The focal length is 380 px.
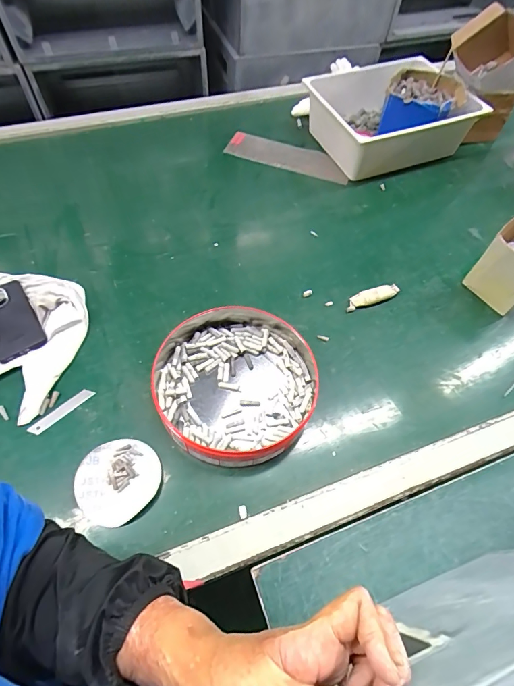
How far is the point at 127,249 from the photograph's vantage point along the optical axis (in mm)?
821

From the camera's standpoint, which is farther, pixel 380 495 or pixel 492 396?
pixel 492 396

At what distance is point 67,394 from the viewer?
2.055 feet

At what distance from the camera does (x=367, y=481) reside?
550mm

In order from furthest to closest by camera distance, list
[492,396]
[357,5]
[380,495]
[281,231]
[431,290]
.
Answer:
[357,5], [281,231], [431,290], [492,396], [380,495]

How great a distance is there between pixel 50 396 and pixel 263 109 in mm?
873

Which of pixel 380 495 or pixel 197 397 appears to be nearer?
pixel 380 495

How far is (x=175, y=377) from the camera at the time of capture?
64.1 cm

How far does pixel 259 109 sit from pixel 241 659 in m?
1.118

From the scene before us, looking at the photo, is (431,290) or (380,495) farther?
(431,290)

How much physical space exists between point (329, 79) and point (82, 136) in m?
0.659

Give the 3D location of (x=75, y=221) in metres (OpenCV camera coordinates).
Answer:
(-0.412, -0.277, 0.870)

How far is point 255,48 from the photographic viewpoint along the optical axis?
1112mm

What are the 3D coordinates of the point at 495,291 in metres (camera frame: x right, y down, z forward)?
(0.422, -0.091, 0.678)

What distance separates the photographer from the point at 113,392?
2.083ft

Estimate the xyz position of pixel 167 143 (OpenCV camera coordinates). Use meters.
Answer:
(-0.256, -0.571, 1.096)

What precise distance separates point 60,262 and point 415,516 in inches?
31.44

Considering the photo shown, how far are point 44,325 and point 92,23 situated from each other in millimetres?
1173

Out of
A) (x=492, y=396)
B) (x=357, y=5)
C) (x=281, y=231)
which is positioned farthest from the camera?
(x=357, y=5)

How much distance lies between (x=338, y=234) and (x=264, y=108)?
45.5 centimetres

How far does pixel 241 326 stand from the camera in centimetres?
69.2

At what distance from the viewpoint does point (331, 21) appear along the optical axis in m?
1.073

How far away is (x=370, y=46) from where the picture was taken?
1.152 m
